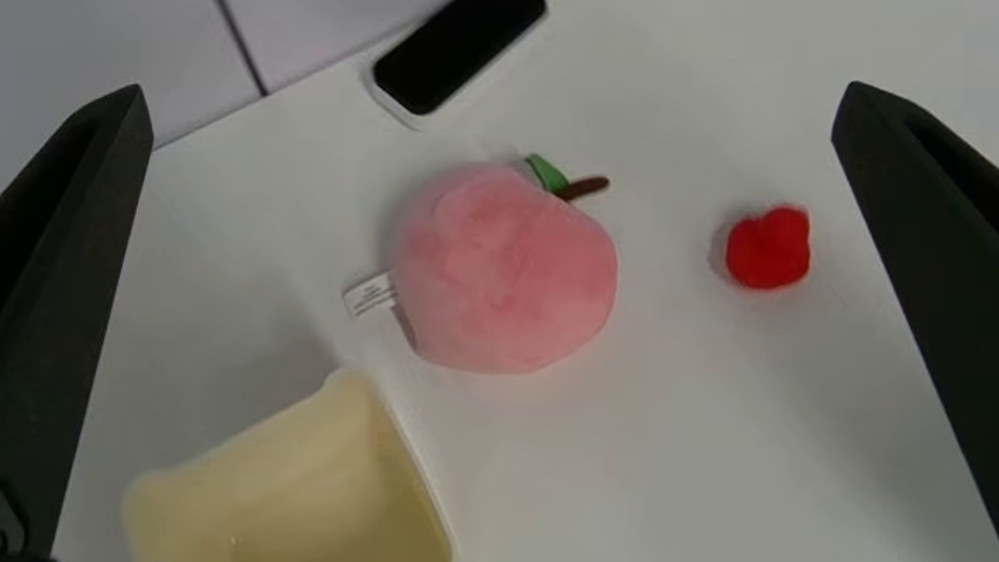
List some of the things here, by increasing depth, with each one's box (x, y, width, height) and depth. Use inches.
pink plush peach: [392, 165, 225, 208]; 18.4 in
red heart-shaped object: [723, 206, 87, 84]; 19.9 in

